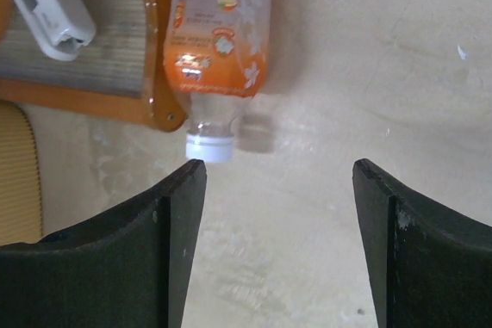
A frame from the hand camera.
- Sliding the white stapler at pixel (52, 11) away from the orange bottle at pixel (220, 27)? Push it right or left, as the camera sees it?
- left
- Supposing the image were spun a quarter turn twice, would the orange bottle at pixel (220, 27) lie to the right or left of the white stapler at pixel (52, 11)?
- left
